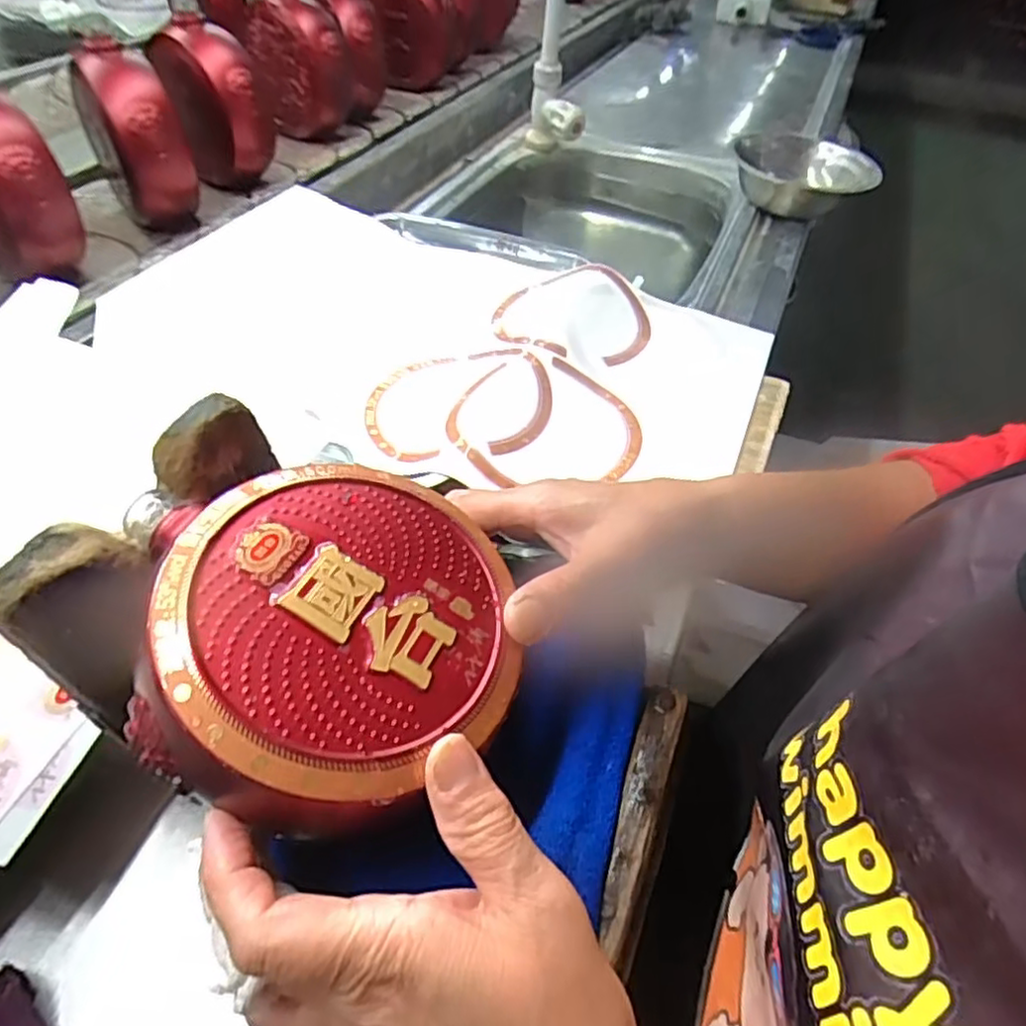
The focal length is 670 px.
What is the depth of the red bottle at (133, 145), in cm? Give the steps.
Edges: (92, 40), (179, 230)
Actual size ≈ 19.4 cm
Apparent size = √((179 − 92)² + (230 − 40)²) = 209 px
Depth = focal length × actual size / apparent size = 670 × 19.4 / 209 = 62.2 cm
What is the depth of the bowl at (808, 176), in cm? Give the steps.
Edges: (738, 176), (883, 176)
Actual size ≈ 16.6 cm
Apparent size = 883 − 738 = 145 px
Depth = focal length × actual size / apparent size = 670 × 16.6 / 145 = 76.7 cm
